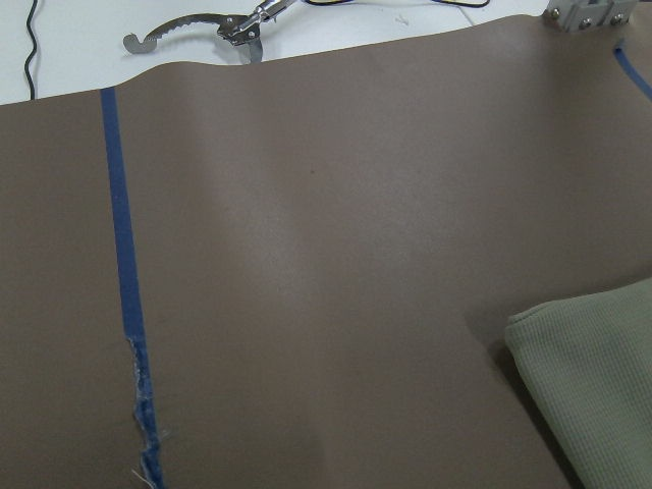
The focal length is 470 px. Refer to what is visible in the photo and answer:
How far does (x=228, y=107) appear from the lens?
337mm

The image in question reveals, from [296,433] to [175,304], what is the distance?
0.10m

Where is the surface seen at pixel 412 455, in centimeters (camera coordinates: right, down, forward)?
(4.0, 9.8, 22.2)

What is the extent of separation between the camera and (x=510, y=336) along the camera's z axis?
25.3 cm

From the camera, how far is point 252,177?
0.31 metres

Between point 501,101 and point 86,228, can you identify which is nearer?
point 86,228

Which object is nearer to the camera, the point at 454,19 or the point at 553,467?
the point at 553,467

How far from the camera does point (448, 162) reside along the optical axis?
12.59 inches

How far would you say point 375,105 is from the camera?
34.6 centimetres

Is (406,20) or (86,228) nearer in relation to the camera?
(86,228)

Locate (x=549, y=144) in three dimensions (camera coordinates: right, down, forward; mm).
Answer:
(157, -72, 333)

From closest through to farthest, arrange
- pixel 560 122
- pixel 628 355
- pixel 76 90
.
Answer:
1. pixel 628 355
2. pixel 560 122
3. pixel 76 90

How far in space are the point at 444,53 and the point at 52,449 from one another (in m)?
0.37

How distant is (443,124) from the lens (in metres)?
0.34

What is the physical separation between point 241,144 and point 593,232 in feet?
0.76

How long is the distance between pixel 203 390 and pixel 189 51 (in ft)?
1.40

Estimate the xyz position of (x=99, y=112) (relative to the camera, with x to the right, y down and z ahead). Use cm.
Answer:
(-15.8, -9.4, 33.0)

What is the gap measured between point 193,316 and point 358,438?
106 millimetres

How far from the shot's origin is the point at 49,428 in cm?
22.2

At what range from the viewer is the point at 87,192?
11.58 inches

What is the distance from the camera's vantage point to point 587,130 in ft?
1.12

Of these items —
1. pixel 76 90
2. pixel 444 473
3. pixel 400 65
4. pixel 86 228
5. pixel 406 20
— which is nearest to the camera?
pixel 444 473

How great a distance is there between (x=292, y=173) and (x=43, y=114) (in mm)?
180
